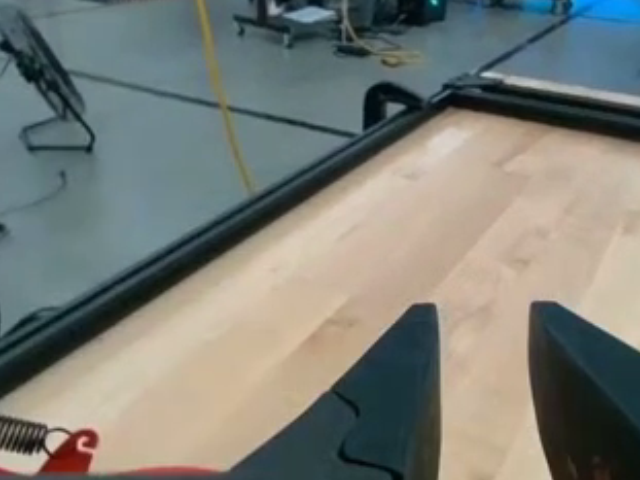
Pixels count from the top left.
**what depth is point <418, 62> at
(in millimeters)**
4076

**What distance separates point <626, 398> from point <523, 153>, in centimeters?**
64.1

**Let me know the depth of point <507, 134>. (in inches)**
28.4

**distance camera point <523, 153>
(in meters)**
0.673

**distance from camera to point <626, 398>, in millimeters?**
68

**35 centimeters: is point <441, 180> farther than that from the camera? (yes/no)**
yes

